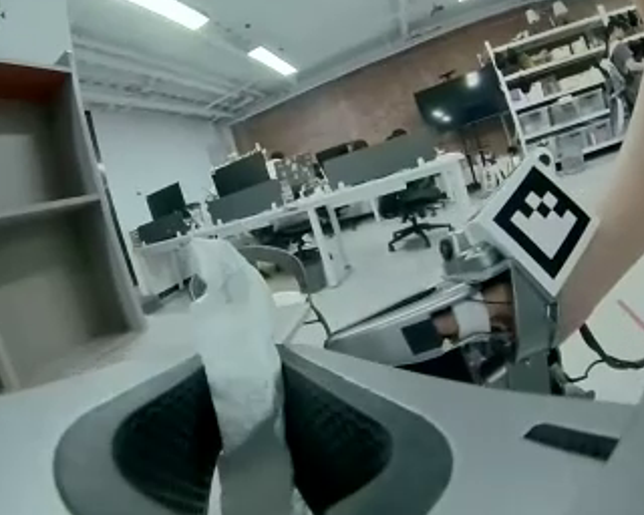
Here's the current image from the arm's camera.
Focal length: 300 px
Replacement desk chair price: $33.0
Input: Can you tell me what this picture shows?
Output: A gripper holds a crumpled whitish item in an office-like room, with desks, chairs and shelving behind it and another device bearing a black-and-white square marker at the right.
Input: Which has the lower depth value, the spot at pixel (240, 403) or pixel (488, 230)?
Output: The spot at pixel (240, 403).
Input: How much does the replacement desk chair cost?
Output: $33.0
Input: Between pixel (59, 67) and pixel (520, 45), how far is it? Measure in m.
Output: 5.36 m.
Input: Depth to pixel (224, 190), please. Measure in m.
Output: 2.66 m.
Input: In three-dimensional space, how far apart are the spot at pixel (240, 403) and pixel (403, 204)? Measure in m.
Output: 2.94 m.
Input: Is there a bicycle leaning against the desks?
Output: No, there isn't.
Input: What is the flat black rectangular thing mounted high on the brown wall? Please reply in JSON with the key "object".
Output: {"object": "wall-mounted screen"}
